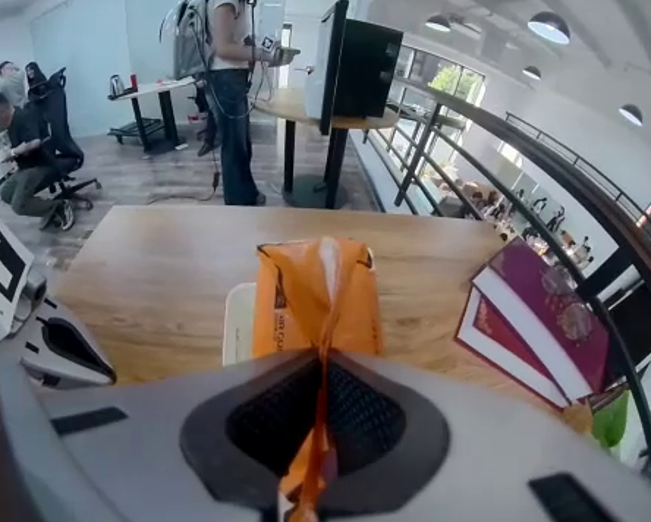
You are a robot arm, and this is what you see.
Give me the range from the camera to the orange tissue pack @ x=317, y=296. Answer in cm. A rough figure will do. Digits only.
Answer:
11
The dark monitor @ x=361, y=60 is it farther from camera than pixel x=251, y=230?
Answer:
yes
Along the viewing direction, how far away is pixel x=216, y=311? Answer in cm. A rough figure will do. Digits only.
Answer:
30
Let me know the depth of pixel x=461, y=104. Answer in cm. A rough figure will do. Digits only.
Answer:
89
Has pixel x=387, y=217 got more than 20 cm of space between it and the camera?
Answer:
yes
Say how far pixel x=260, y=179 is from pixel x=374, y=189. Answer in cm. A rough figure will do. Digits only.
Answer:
105
